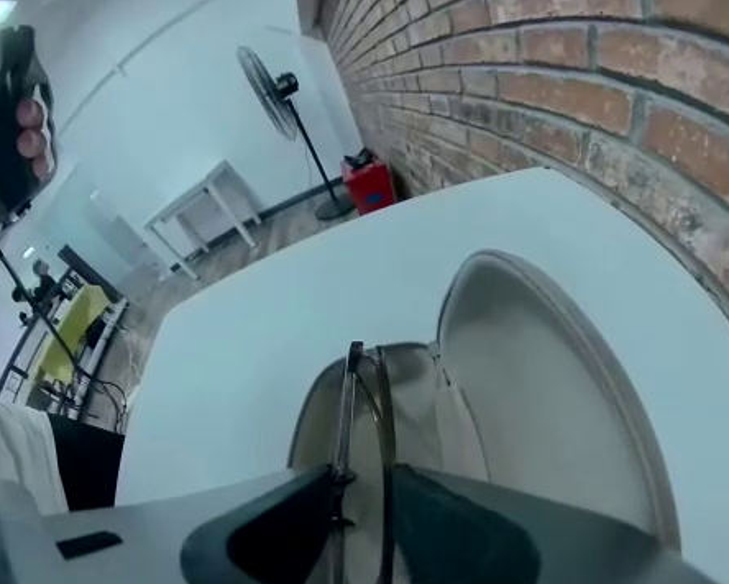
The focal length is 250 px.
(1) Need the closer of the spot at (376, 284) and the white rack near (212, 217) to the camera. Answer in a sentence.
Solution: Between the spot at (376, 284) and the white rack near (212, 217), the lens is nearest to the spot at (376, 284).
(2) Need the closer of the spot at (375, 112) and the spot at (207, 168) to the camera. Answer in a sentence.
Solution: Between the spot at (375, 112) and the spot at (207, 168), the lens is nearest to the spot at (375, 112).
(3) Need the closer of the spot at (266, 243) and the spot at (252, 366) to the camera. Answer in a sentence.
Solution: Between the spot at (266, 243) and the spot at (252, 366), the lens is nearest to the spot at (252, 366).
(4) Estimate the distance from the camera to the spot at (291, 184). Roughly is fine. Answer in a sentence.
Solution: The estimated depth of the spot at (291, 184) from the camera is 2.4 m.
(5) Could you estimate how far the spot at (312, 197) is from the camera? Roughly is fine. Answer in a sentence.
Solution: From the viewpoint of this photo, the spot at (312, 197) is 2.5 m away.
